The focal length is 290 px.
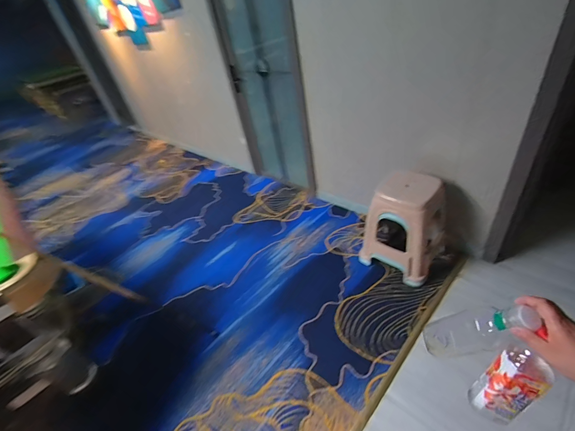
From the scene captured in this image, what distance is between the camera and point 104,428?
4.516 feet

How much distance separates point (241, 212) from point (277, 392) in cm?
145.1

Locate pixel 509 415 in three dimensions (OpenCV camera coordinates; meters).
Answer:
(0.380, 0.344, 0.499)

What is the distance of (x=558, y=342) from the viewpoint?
16.20 inches

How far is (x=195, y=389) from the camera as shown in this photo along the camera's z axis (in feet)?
4.659

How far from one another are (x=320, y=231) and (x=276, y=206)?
1.810ft

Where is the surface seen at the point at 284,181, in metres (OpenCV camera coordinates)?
(-0.027, -0.308, 2.614)

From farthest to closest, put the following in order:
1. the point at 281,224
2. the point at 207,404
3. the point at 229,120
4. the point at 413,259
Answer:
the point at 229,120 → the point at 281,224 → the point at 413,259 → the point at 207,404

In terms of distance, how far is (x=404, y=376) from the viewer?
1285 millimetres

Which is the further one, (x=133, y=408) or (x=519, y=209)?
(x=519, y=209)

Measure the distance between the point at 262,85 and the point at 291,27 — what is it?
1.581ft

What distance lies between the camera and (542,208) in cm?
177.3

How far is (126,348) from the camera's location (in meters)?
1.515

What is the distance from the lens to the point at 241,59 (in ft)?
7.879

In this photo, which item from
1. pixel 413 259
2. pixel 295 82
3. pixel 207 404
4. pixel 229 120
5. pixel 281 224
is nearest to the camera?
pixel 207 404

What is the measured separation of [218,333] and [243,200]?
1.277m

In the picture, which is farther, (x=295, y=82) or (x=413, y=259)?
(x=295, y=82)

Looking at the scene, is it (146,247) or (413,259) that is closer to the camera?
(413,259)

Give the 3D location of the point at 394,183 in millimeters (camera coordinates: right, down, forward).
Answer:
(548, -161, 1482)

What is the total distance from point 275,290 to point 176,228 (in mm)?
1209

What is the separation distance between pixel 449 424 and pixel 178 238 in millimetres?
2089

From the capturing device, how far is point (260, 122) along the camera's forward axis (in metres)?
2.441

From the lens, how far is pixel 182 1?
7.416ft
